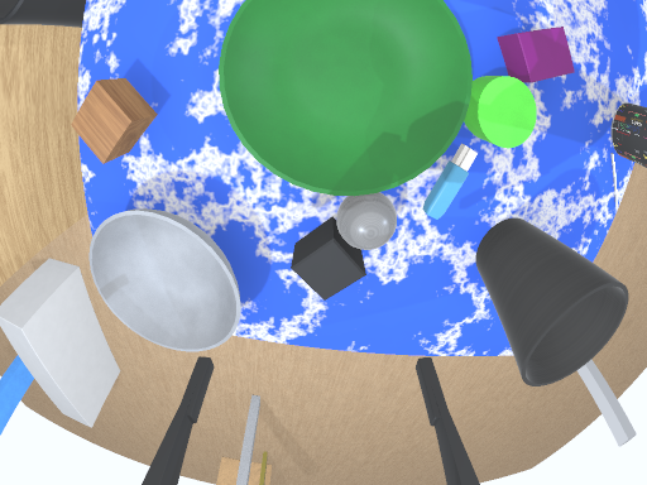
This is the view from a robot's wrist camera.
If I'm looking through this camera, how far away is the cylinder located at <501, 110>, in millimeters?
Approx. 151 millimeters

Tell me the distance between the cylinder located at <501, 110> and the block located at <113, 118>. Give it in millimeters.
Approx. 243 millimeters

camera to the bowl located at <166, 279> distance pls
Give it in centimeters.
Approx. 24.1 centimeters

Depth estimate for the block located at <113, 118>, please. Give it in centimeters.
Approx. 14.5 centimeters

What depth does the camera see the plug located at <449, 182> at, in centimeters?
Approx. 18.7 centimeters

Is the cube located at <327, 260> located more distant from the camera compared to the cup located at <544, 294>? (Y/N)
Y

